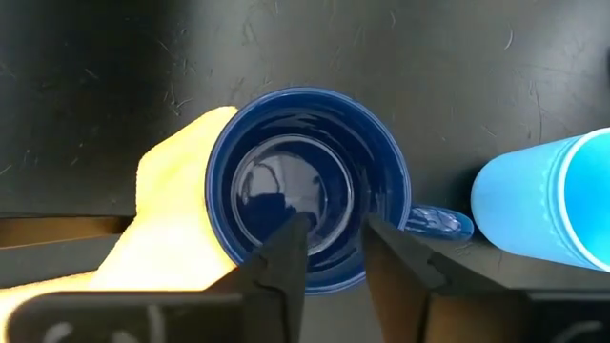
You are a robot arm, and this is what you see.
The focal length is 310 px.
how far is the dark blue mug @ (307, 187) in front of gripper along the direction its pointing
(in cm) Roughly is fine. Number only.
13
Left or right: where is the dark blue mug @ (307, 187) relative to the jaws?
left
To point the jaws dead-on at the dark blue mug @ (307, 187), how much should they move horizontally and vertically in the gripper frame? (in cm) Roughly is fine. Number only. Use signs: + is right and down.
-1, 4
